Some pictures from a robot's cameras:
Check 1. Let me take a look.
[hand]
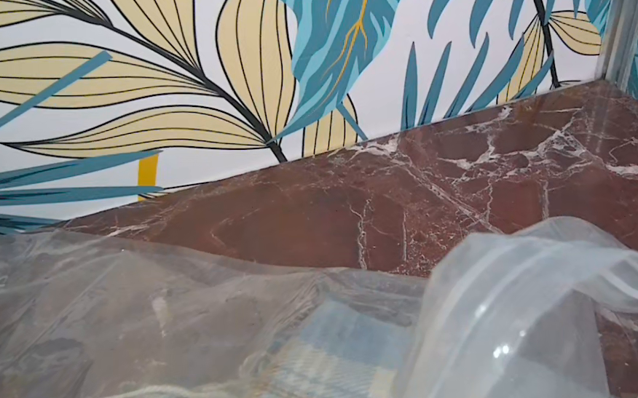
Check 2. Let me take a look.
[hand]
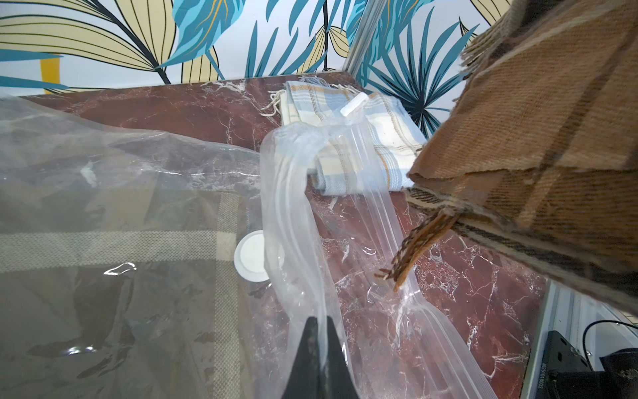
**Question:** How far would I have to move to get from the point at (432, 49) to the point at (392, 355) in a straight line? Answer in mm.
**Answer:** about 640 millimetres

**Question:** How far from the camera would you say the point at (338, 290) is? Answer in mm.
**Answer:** about 309 millimetres

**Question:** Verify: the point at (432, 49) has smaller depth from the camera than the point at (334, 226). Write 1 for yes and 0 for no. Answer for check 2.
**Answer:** 0

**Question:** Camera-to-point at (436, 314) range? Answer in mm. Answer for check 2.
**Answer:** about 339 millimetres

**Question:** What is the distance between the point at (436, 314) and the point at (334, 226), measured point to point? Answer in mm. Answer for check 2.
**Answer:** about 197 millimetres

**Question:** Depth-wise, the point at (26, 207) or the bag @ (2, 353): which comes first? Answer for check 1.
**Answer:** the bag @ (2, 353)

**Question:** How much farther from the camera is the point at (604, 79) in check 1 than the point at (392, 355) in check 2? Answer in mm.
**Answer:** 434 millimetres

